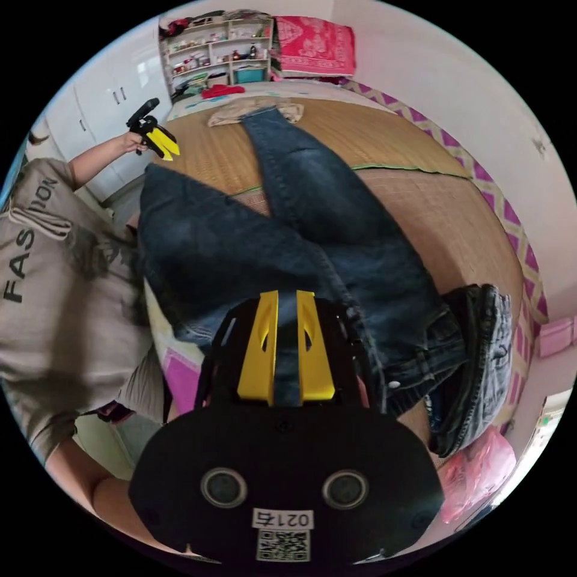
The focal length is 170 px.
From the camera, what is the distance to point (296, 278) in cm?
33.3

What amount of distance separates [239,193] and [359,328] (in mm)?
491

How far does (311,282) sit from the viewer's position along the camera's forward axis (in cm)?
32.9

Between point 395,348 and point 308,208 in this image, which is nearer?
point 395,348

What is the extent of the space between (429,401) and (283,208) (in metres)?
0.669

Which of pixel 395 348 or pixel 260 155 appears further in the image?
pixel 260 155

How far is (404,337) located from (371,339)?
8.3cm

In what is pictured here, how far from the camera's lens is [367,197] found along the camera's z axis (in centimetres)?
44.5

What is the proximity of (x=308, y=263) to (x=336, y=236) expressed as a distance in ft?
0.438

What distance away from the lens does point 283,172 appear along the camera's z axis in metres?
0.451

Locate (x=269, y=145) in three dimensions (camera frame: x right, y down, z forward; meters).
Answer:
(-0.083, -0.556, 0.487)

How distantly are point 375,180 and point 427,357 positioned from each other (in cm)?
63.1

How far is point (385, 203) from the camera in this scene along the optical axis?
499 mm

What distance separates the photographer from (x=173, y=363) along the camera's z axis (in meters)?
0.348

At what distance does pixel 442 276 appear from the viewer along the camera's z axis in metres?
0.446

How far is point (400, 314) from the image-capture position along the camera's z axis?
32.4 cm

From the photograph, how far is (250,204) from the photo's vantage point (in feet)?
1.423

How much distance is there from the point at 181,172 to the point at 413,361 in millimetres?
927

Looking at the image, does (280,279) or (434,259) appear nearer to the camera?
(280,279)

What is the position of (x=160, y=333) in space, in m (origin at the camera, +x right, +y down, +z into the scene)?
(-0.336, 0.095, 0.358)

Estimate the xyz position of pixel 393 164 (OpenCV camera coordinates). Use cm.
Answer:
(48.9, -63.0, 59.1)
